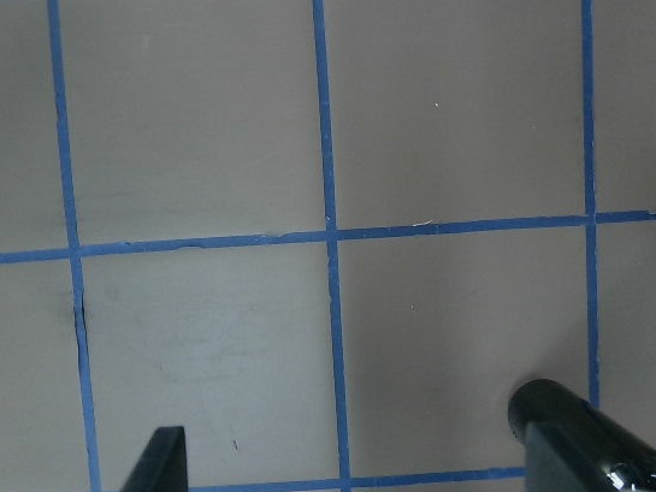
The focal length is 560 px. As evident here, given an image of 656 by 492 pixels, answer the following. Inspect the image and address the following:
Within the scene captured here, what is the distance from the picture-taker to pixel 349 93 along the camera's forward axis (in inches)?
20.00

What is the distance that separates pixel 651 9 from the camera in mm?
507

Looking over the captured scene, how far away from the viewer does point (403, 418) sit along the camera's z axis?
537 mm

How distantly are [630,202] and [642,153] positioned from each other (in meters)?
0.046

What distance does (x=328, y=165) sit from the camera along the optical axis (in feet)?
1.685

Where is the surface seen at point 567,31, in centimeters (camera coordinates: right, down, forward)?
(21.7, -19.5, 50.8)

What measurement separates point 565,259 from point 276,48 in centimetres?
33.1

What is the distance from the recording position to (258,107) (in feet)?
1.664

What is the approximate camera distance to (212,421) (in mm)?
533

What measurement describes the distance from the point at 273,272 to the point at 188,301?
0.279 ft

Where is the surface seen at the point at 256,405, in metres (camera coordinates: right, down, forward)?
(-0.068, 0.153, 0.532)

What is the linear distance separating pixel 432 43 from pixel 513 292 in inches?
9.53

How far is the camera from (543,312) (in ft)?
1.740

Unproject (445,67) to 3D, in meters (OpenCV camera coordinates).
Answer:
(0.107, -0.163, 0.508)

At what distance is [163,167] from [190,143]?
34 mm

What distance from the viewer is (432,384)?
1.753 ft

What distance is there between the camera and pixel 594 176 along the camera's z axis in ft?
1.707

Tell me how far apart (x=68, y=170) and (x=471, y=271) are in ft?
1.269
